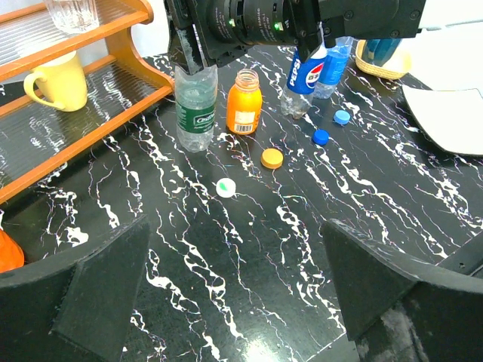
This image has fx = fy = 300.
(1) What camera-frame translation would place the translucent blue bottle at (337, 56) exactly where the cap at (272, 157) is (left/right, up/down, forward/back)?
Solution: left: 13.6 centimetres, down: 20.7 centimetres and back: 4.8 centimetres
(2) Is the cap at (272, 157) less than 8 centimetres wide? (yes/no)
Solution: yes
